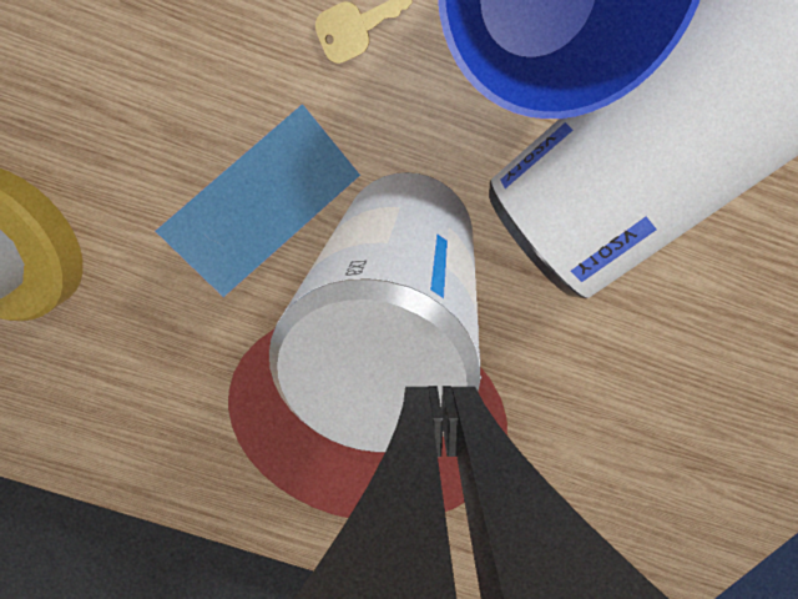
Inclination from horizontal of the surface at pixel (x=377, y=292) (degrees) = 45 degrees
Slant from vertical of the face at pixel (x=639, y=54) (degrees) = 6 degrees
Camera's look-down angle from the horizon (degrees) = 60 degrees
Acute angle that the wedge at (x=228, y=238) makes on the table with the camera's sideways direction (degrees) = 39 degrees
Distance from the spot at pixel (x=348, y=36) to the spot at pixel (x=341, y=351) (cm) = 14.4 cm
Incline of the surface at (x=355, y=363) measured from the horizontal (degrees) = 0 degrees
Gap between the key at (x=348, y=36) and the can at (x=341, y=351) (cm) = 5.3 cm
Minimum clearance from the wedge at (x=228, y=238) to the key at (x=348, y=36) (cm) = 2.4 cm
